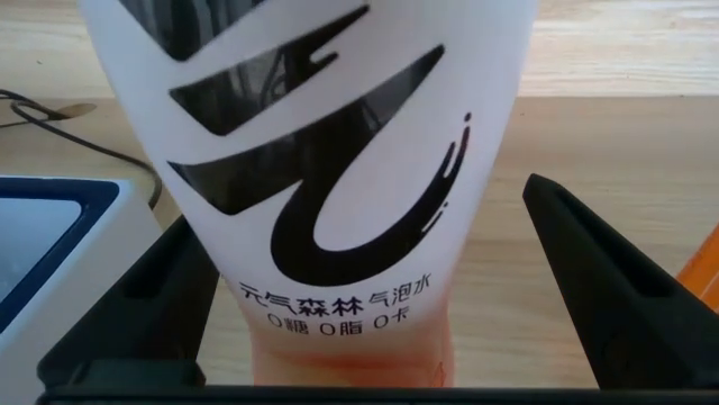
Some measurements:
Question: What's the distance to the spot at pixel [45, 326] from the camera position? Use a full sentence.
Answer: In this image, the depth of the spot at pixel [45, 326] is roughly 4.8 in.

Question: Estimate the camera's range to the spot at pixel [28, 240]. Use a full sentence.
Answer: Along the camera's viewing axis, the spot at pixel [28, 240] is 5.6 in out.

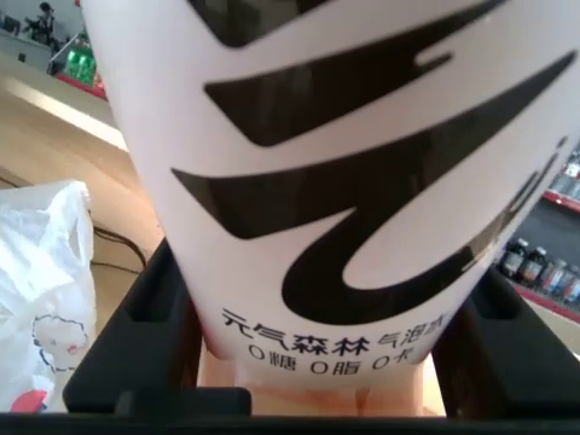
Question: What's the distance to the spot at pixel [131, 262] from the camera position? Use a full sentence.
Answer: In this image, the depth of the spot at pixel [131, 262] is roughly 21.1 in.

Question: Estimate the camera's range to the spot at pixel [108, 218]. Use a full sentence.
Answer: Along the camera's viewing axis, the spot at pixel [108, 218] is 24.3 in out.

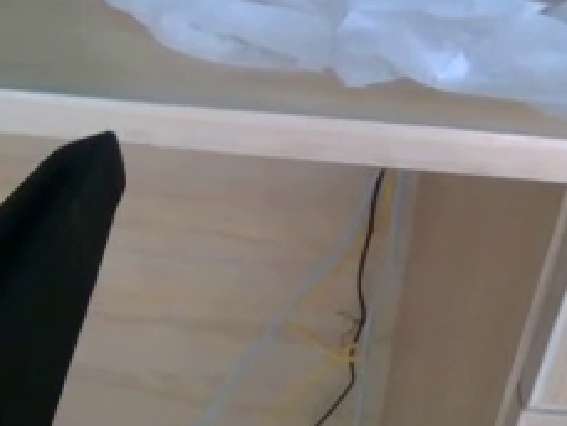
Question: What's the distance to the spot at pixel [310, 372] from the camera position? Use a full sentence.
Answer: In this image, the depth of the spot at pixel [310, 372] is roughly 42.4 in.

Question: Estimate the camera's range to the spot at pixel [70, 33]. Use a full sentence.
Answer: Along the camera's viewing axis, the spot at pixel [70, 33] is 13.8 in out.

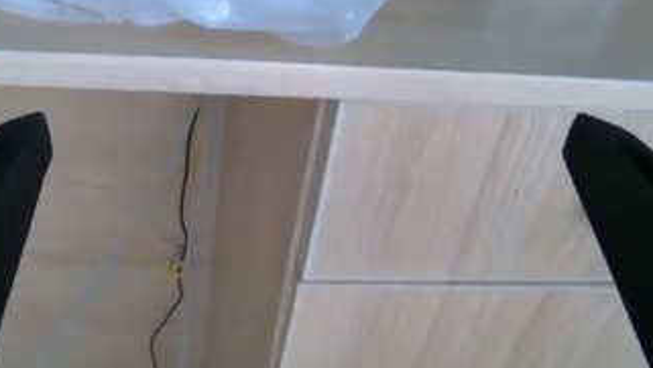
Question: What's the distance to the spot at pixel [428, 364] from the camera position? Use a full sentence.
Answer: In this image, the depth of the spot at pixel [428, 364] is roughly 20.3 in.

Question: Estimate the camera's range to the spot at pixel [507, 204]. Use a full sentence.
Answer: Along the camera's viewing axis, the spot at pixel [507, 204] is 16.2 in out.

